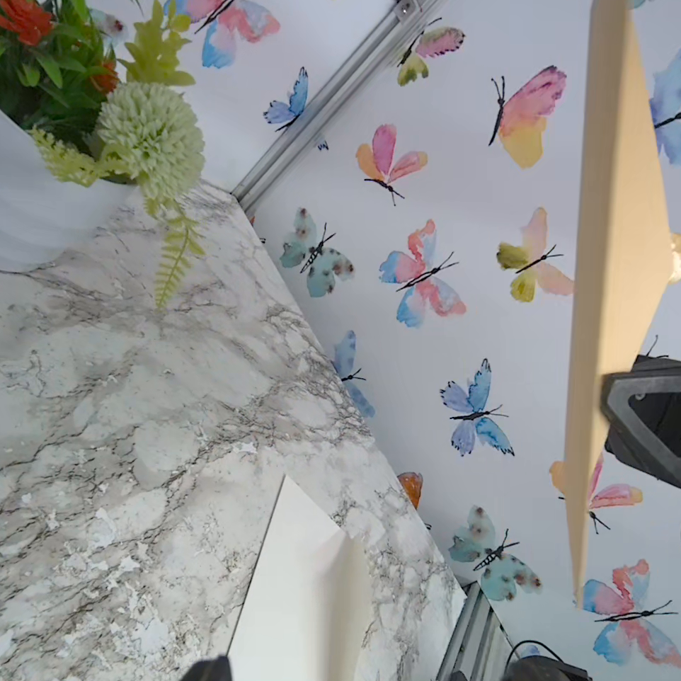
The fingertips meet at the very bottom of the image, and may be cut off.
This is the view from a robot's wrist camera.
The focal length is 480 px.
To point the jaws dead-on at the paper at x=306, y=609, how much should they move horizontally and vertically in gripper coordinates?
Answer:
left by 0.048 m, down by 0.265 m
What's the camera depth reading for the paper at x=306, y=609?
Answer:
approx. 0.441 m
